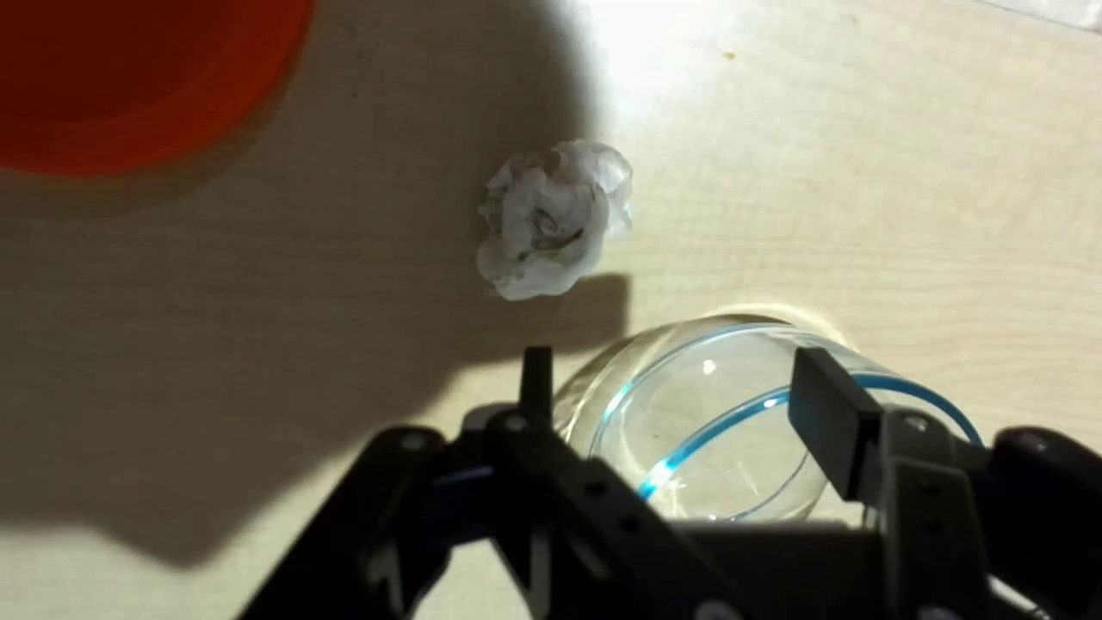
[request] How wide should I open the fingers to get around the crumpled paper? [cm] Answer in a sentence.
[reply] The estimated width of the crumpled paper is 5.7 centimetres.
[request] Guess how far the crumpled paper is from the lens. [cm] Answer in a sentence.
[reply] The photo places the crumpled paper at a depth of 22.3 centimetres.
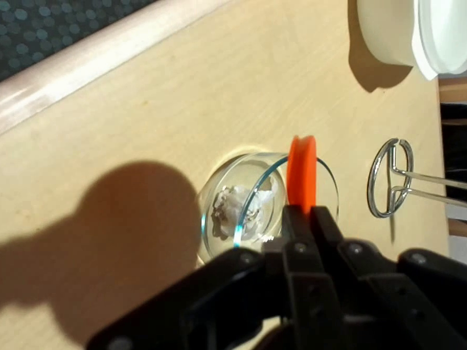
[request] How wide should I open the fingers to get around the lid? [cm] Answer in a sentence.
[reply] The estimated width of the lid is 1.3 centimetres.
[request] Guess how far the crumpled paper is from the lens. [cm] Answer in a sentence.
[reply] The photo places the crumpled paper at a depth of 39.0 centimetres.
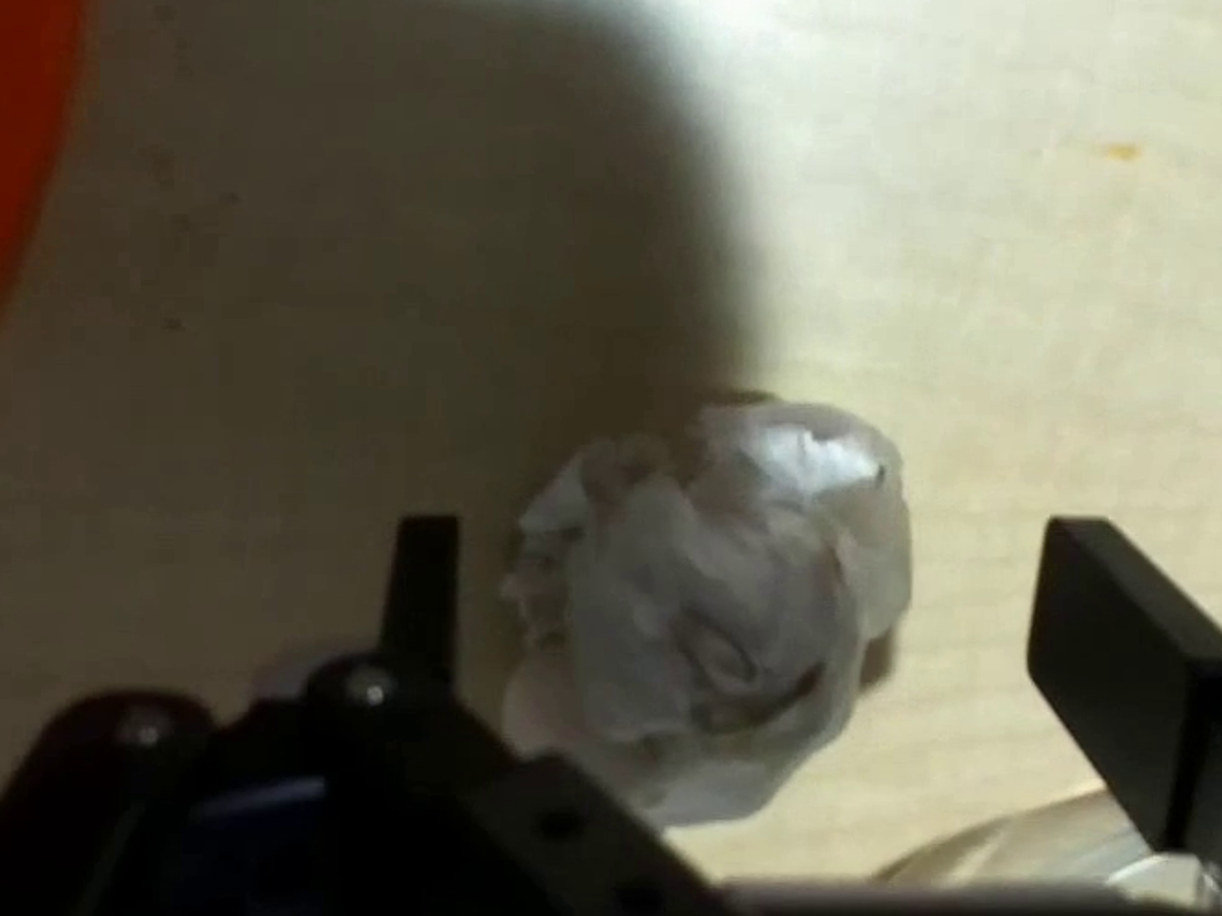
[request] How wide should I open the fingers to get around the paper? [cm] Answer in a sentence.
[reply] The estimated width of the paper is 5.4 centimetres.
[request] Guess how far the paper is from the lens. [cm] Answer in a sentence.
[reply] The photo places the paper at a depth of 16.6 centimetres.
